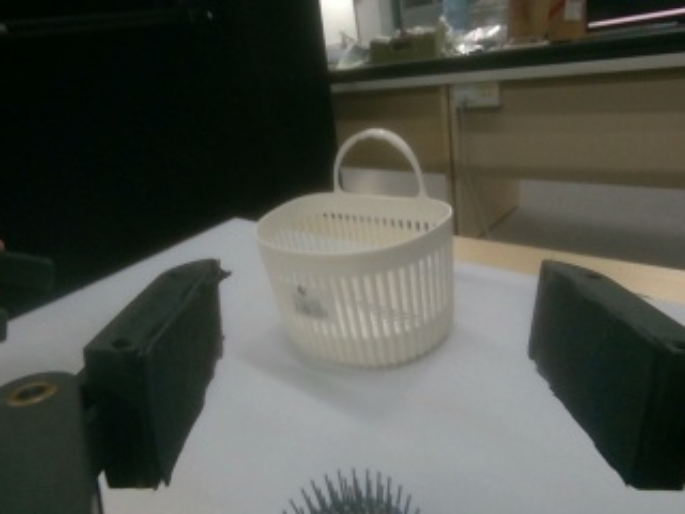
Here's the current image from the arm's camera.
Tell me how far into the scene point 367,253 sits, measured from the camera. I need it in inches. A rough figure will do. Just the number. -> 12
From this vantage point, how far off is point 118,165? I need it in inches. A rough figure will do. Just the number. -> 31
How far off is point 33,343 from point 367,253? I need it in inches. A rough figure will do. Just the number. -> 15
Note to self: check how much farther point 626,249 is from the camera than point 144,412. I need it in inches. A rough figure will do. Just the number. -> 72
